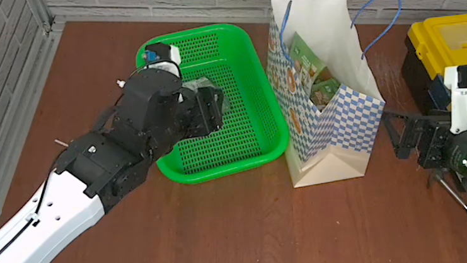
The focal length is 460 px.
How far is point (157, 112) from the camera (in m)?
0.548
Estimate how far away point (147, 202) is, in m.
0.912
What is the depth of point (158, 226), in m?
0.886
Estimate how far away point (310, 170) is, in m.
0.910
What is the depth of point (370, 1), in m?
0.808
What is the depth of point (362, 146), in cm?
85.4
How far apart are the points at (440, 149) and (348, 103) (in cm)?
19.6
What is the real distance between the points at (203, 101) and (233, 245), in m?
0.355
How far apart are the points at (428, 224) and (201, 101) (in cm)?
55.1
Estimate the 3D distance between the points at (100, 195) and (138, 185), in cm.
6.1
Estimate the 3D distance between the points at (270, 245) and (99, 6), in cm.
75.9
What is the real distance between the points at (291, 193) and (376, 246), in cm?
18.7
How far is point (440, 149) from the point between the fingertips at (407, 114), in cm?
10.3
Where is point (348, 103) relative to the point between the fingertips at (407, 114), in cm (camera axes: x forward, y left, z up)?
7.6, 7.3, 1.1
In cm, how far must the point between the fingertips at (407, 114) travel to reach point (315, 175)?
28.9
